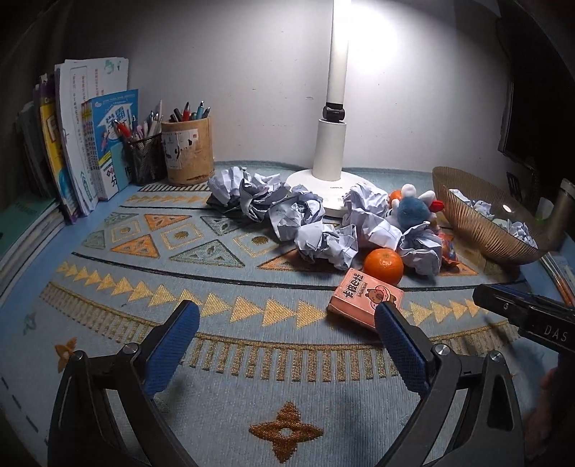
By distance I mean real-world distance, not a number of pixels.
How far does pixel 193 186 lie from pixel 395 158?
1.332 ft

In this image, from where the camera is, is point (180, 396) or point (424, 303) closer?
point (180, 396)

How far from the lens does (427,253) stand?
0.616ft

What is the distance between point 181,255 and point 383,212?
22.8 cm

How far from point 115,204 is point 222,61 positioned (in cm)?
33.7

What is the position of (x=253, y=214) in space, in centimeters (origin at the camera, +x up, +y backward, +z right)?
(2.9, -25.4, -3.6)

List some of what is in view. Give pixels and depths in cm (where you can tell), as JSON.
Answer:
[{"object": "patterned mat", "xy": [151, 273], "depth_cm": 20.0}, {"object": "mesh pen holder", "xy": [146, 162]}, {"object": "round pen cup", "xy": [187, 151], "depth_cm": 33.2}]

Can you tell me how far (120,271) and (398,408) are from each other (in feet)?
0.960

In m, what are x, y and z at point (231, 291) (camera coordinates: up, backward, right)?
(-0.047, -0.191, -0.048)

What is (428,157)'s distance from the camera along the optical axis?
0.385 meters

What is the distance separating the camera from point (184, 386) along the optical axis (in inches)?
4.62

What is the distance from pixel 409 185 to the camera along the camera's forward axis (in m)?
0.212

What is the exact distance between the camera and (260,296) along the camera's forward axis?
18.9cm

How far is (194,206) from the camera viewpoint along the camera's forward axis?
1.019 feet

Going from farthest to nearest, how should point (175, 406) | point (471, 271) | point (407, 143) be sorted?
point (407, 143)
point (471, 271)
point (175, 406)

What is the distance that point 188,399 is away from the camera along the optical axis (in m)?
0.110

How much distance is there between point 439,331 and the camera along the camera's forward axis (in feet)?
0.505

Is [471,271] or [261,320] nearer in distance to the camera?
[261,320]
